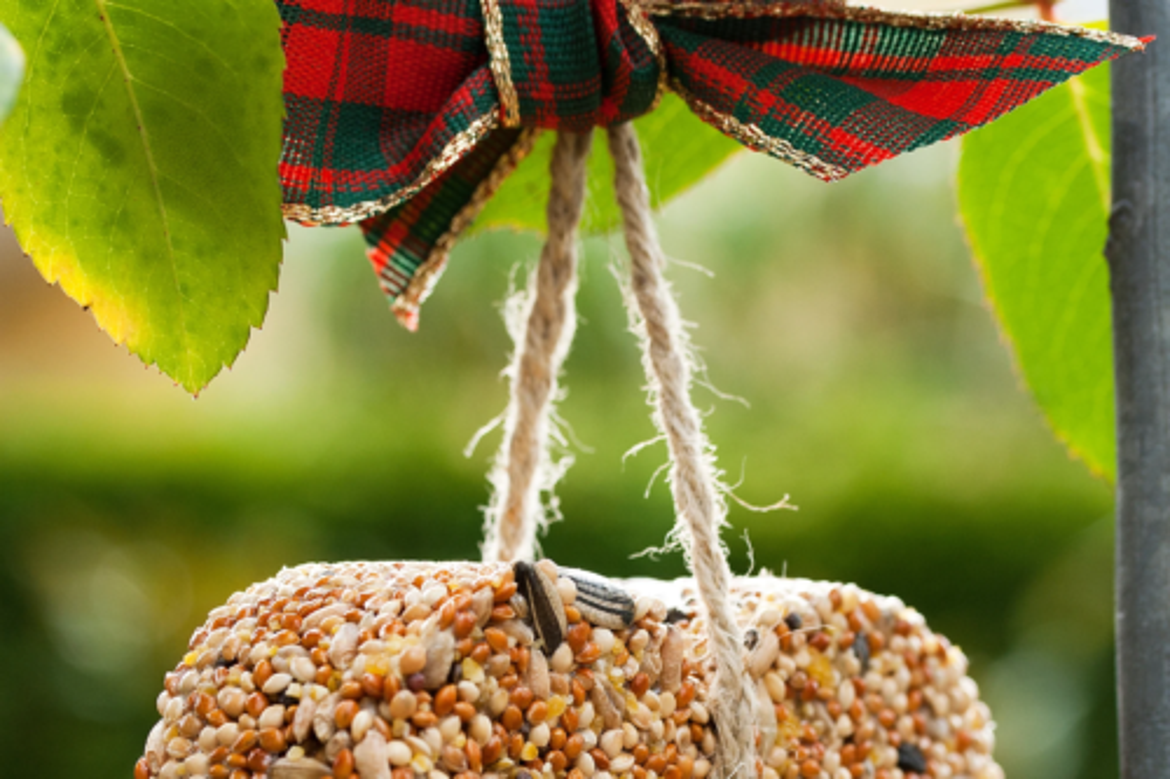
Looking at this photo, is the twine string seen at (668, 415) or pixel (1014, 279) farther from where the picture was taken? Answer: pixel (1014, 279)
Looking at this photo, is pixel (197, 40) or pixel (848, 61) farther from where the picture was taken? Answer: pixel (848, 61)
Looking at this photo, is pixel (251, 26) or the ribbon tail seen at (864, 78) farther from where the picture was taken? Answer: the ribbon tail seen at (864, 78)
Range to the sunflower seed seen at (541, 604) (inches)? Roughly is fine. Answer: approximately 6 in
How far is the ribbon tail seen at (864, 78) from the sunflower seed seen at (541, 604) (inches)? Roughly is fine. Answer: approximately 3 in
